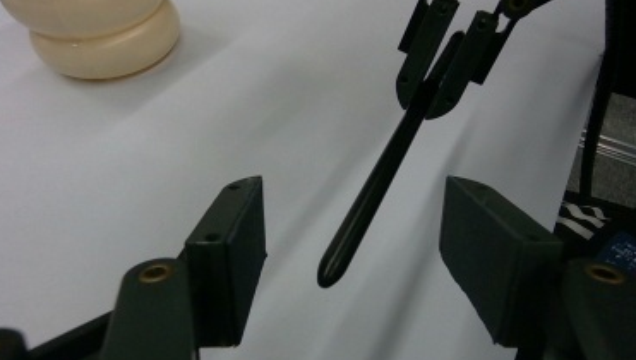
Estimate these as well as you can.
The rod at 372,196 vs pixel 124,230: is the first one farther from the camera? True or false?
False.
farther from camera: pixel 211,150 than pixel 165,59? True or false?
False.
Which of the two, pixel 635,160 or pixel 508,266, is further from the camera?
Pixel 635,160.
